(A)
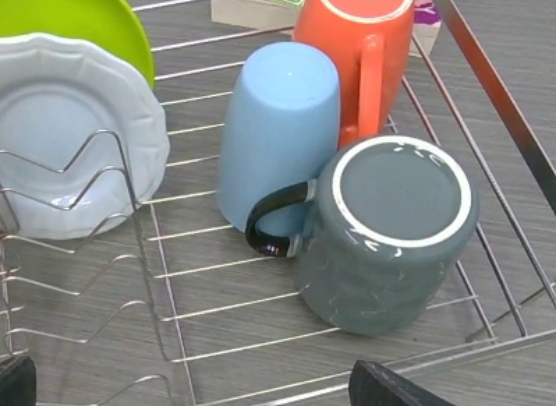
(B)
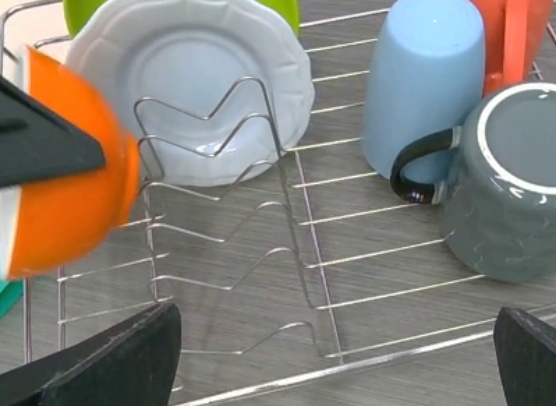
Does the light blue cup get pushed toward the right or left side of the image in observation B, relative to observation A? right
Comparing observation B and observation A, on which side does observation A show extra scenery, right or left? right
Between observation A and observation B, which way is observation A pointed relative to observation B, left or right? right
